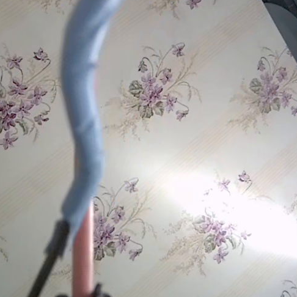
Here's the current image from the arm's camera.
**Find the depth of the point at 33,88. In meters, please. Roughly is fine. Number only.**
0.58

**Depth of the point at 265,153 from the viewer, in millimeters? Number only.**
749

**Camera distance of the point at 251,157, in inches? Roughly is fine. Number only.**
29

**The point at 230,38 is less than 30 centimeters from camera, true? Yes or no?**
No.

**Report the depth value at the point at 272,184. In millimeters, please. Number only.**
759

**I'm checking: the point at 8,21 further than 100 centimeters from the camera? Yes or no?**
No.

